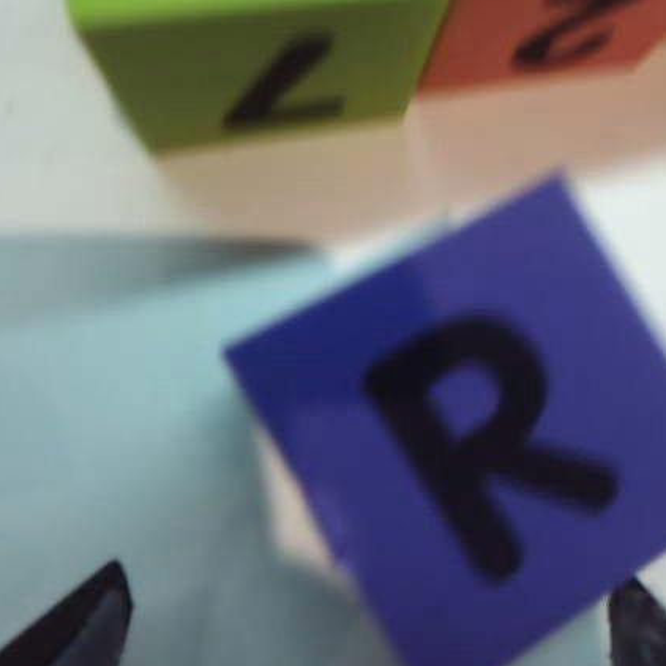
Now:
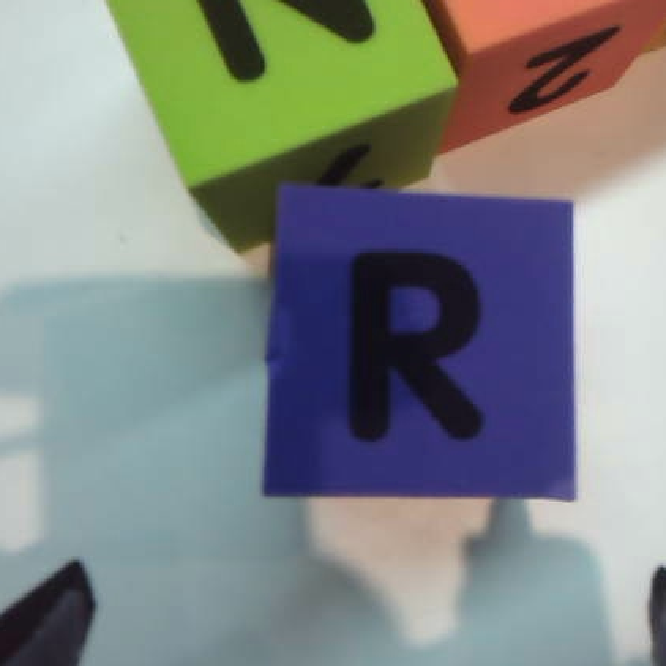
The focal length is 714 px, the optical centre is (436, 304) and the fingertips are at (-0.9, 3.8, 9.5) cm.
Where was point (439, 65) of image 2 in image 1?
out of view
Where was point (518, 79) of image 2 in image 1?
[531, 14]
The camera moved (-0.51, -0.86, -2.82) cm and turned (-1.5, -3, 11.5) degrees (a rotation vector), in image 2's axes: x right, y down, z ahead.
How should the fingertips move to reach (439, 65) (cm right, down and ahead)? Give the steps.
In image 1: out of view, so can't triangulate
Depth: about 12.5 cm
Right of the camera = (x - centre x) * depth / focal length = (439 - 436) * 12.5 / 714 = 0.1 cm
Down from the camera = (y - centre y) * depth / focal length = (65 - 304) * 12.5 / 714 = -4.2 cm
From the fingertips = (right, down, depth) - fingertips = (0.1, -4.2, 12.5) - (-0.9, 3.8, 9.5) = (1.0, -8.0, 3.0) cm
Is that point where the fingertips would close? no
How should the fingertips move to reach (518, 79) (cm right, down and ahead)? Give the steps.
In image 1: (531, 14)
Lens distortion: small
Corrected for the turn = (531, 14) rotated by (1.5, 3, -11.5) degrees = (507, -27)
Disparity in y = -27 - 79 = -106 px
Pixels from centre = -27 - 304 = -331 px
Depth = (focal length * move down - pixels from centre * move ahead) / disparity = (714 * (-0.86) - (-331) * (-2.82)) / (-106) = (-614.04 - 933.42) / (-106) = -1547.46 / (-106) = 14.6 cm
Right of the camera = (x - centre x) * depth / focal length = (518 - 436) * 14.6 / 714 = 1.7 cm
Down from the camera = (y - centre y) * depth / focal length = (79 - 304) * 14.6 / 714 = -4.6 cm
From the fingertips = (right, down, depth) - fingertips = (1.7, -4.6, 14.6) - (-0.9, 3.8, 9.5) = (2.6, -8.4, 5.1) cm
Is that point where the fingertips would close? no
